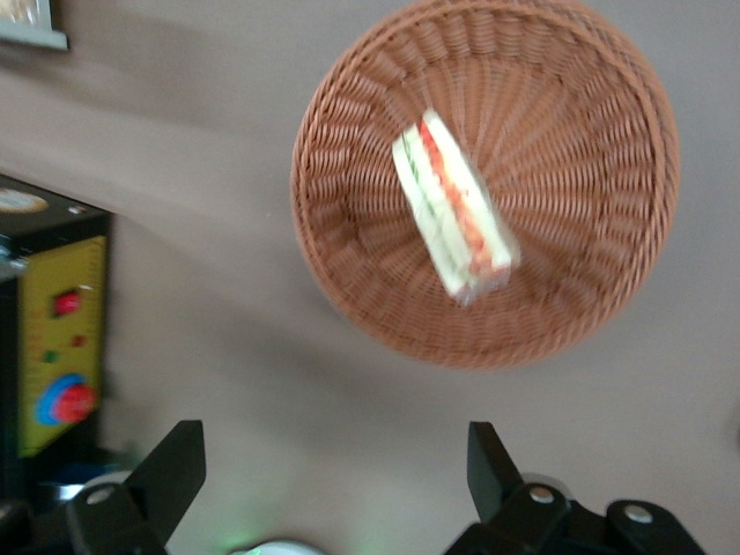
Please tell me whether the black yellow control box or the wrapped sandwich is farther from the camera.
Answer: black yellow control box
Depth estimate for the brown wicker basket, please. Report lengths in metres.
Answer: 0.357
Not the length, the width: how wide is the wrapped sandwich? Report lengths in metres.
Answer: 0.055
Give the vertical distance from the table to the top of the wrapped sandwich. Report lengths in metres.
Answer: 0.127
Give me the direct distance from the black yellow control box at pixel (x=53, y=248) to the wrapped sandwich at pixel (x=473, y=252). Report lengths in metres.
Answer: 0.381
